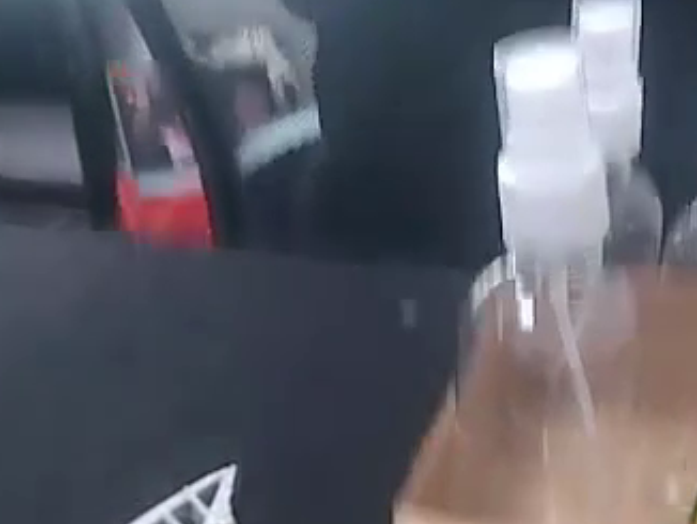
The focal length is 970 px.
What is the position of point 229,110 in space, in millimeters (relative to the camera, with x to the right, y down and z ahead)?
(-95, -121, 786)

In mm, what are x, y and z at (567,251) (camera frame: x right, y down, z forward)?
(47, -2, 209)

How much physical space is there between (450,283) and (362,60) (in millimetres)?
224

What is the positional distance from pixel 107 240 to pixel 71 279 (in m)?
0.045

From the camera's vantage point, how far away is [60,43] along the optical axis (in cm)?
159.1

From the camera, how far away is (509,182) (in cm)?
20.8

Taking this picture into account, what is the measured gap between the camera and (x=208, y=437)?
0.333 meters

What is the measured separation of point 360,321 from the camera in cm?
40.8

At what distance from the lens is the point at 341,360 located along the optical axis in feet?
1.246

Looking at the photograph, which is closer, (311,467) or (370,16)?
(311,467)

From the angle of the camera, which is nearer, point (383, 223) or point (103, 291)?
point (103, 291)

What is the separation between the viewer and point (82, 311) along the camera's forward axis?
1.389 ft

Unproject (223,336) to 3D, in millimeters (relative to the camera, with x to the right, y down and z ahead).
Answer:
(-52, 31, 399)

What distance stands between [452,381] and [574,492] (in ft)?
0.267

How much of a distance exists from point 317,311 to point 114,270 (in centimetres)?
10.8

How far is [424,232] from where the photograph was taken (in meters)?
0.655

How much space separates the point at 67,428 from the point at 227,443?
0.059m

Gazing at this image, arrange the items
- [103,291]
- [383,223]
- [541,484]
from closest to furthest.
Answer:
[541,484] < [103,291] < [383,223]

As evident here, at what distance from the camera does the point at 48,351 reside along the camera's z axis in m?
0.391

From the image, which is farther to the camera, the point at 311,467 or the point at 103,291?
the point at 103,291

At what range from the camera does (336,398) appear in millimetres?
353

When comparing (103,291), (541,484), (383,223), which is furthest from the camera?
(383,223)

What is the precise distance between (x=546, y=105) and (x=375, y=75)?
42.8 centimetres
